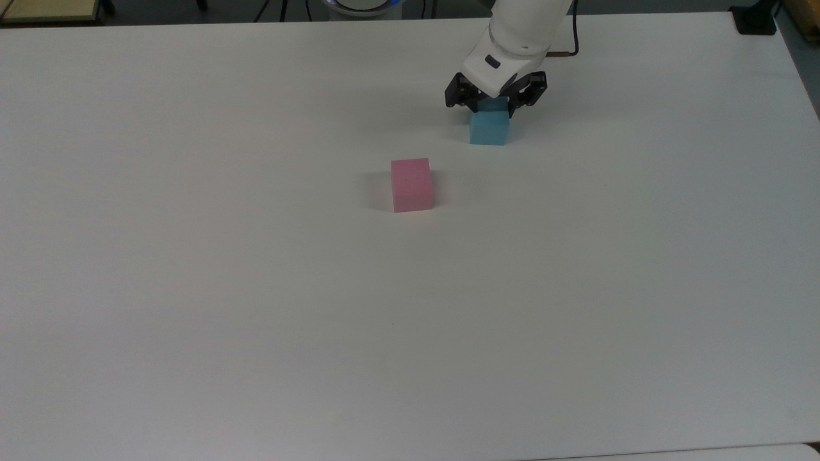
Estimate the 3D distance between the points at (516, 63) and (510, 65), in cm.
0.8
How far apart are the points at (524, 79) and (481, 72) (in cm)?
9.5
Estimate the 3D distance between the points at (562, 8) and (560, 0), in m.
0.016
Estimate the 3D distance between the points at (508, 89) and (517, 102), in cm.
8.9
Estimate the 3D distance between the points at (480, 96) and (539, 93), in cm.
9.4
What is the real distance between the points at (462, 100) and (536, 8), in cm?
25.2
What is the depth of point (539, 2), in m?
0.658
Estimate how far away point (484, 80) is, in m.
0.758
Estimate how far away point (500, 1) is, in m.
0.702
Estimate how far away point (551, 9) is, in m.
0.668
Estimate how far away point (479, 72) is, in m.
0.759
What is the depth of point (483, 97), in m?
0.891
